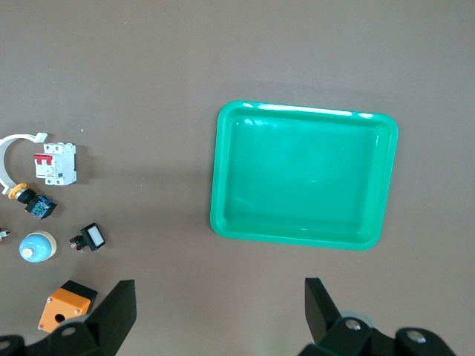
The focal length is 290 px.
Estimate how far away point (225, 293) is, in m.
0.613
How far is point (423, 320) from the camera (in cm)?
60.7
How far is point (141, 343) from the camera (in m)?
0.641
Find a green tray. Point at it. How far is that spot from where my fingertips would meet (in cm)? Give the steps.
Where the fingertips would meet: pixel (220, 283), depth: about 16.4 cm
Green tray: pixel (302, 176), depth: about 56.8 cm
Forward = object depth - fingertip depth = 56.8 - 16.4 = 40.4 cm
Right of the fingertips: about 13.5 cm
Down from the fingertips: about -6.6 cm
Total distance = sqrt(forward^2 + right^2 + down^2) = sqrt(40.4^2 + 13.5^2 + (-6.6)^2) = 43.1 cm
